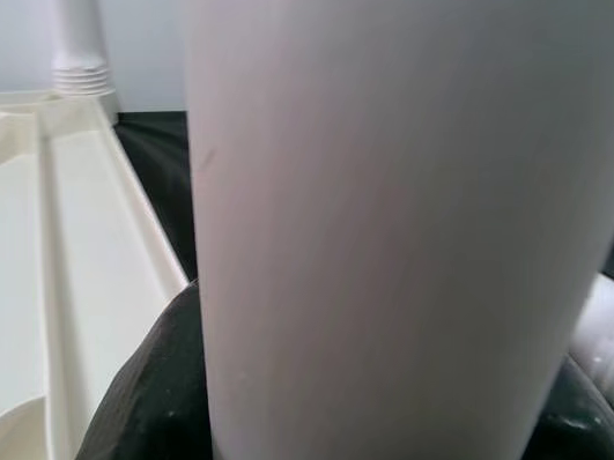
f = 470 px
Find the distance between pixel (246, 455) and the camera. (in cm) 5.7 cm
Looking at this photo, what's the depth of pixel (1, 142) (cm)? 31.8 cm
What's nearer the camera in this picture, pixel (119, 186) or pixel (365, 243)? Pixel (365, 243)
As seen in the photo, which lies farther from the camera: pixel (311, 75) or pixel (72, 194)? Pixel (72, 194)
